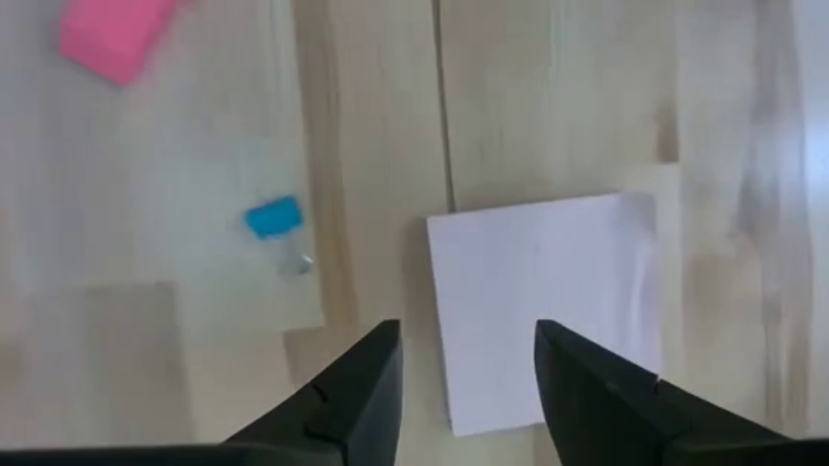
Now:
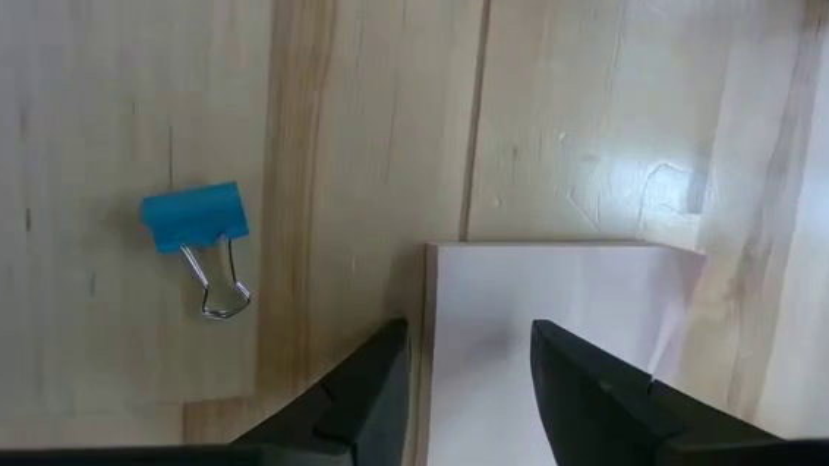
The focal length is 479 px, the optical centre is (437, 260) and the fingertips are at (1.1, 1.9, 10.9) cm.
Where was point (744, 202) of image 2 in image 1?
[730, 140]
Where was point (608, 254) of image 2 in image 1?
[570, 206]
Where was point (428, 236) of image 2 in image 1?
[425, 208]
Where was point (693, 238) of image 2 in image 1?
[675, 176]
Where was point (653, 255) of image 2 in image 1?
[613, 202]
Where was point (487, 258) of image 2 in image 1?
[469, 224]
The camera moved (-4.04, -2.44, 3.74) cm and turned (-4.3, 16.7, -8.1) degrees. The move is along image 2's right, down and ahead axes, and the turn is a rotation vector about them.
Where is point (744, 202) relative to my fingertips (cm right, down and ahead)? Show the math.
Match in image 1: (730, 140)
Lens distortion: small
Corrected for the turn = (730, 140) rotated by (4.3, -16.7, 8.1) degrees = (581, 147)
Shift in x = 581 − 744 = -163 px
Pixels from centre = 581 − 437 = 144 px
Depth = (focal length × move right − pixels from centre × move ahead) ÷ shift = (479 × (-4.04) − 144 × 3.74) ÷ (-163) = (-1935.16 − 538.56) ÷ (-163) = -2473.72 ÷ (-163) = 15.2 cm
Right of the camera ≈ 9.9 cm
Down from the camera ≈ -1.8 cm
From the fingertips = (right, down, depth) − fingertips = (9.9, -1.8, 15.2) − (1.1, 1.9, 10.9) = (8.8, -3.7, 4.3) cm
Between the fingers? no
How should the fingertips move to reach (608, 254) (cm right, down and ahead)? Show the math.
Match in image 1: (570, 206)
Lens distortion: small
Corrected for the turn = (570, 206) rotated by (4.3, -16.7, 8.1) degrees = (437, 181)
Shift in x = 437 − 608 = -171 px
Pixels from centre = 437 − 437 = 0 px
Depth = (focal length × move right − pixels from centre × move ahead) ÷ shift = (479 × (-4.04) − 0 × 3.74) ÷ (-171) = (-1935.16 − 0) ÷ (-171) = -1935.16 ÷ (-171) = 11.3 cm
Right of the camera = (x − centre x) × depth ÷ focal length = (608 − 437) × 11.3 ÷ 479 = 4.0 cm
Down from the camera = (y − centre y) × depth ÷ focal length = (254 − 260) × 11.3 ÷ 479 = -0.1 cm
From the fingertips = (right, down, depth) − fingertips = (4.0, -0.1, 11.3) − (1.1, 1.9, 10.9) = (2.9, -2.0, 0.4) cm
Between the fingers? maybe
